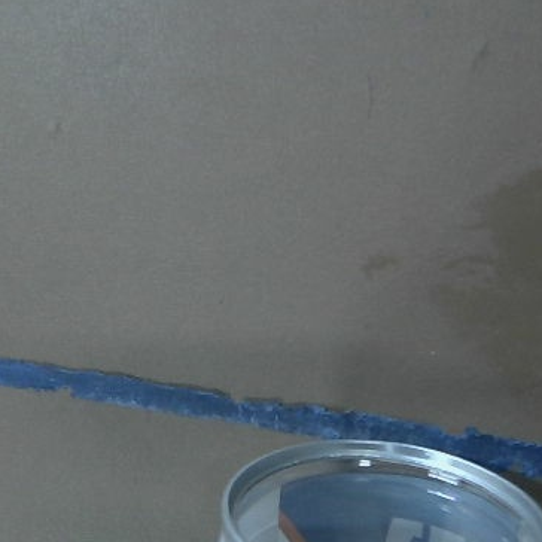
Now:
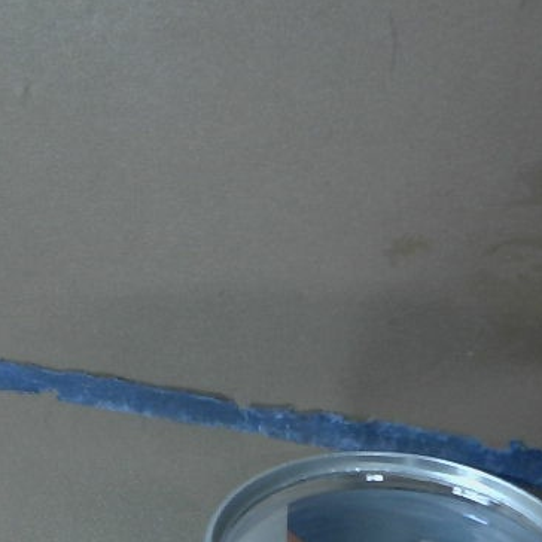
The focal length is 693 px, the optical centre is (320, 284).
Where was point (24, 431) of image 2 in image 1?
[39, 425]
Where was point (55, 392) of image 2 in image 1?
[70, 389]
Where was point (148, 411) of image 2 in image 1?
[153, 406]
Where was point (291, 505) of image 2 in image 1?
[284, 487]
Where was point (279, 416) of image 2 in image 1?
[269, 408]
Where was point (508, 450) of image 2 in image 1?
[464, 436]
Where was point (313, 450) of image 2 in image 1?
[298, 439]
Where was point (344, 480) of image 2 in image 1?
[331, 464]
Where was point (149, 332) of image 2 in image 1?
[157, 336]
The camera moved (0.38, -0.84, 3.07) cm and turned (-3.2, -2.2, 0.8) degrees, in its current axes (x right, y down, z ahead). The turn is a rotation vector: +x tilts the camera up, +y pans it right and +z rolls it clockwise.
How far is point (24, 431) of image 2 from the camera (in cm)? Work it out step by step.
In image 1: (39, 425)
Lens distortion: small
With the camera's turn undone = (39, 425) rotated by (3.2, 2.2, -0.8) degrees = (74, 387)
Disparity in x = 74 - 24 = 50 px
Pixels from centre = 74 - 320 = -246 px
Depth = (focal length · move right - pixels from centre · move ahead) / disparity = (693 · 0.38 - (-246) · 3.07) / 50 = (263.34 - (-755.22)) / 50 = 1018.56 / 50 = 20.4 cm
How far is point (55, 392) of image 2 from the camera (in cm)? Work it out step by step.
In image 1: (70, 389)
Lens distortion: small
With the camera's turn undone = (70, 389) rotated by (3.2, 2.2, -0.8) degrees = (102, 352)
Disparity in x = 102 - 55 = 47 px
Pixels from centre = 102 - 320 = -218 px
Depth = (focal length · move right - pixels from centre · move ahead) / disparity = (693 · 0.38 - (-218) · 3.07) / 47 = (263.34 - (-669.26)) / 47 = 932.6 / 47 = 19.8 cm
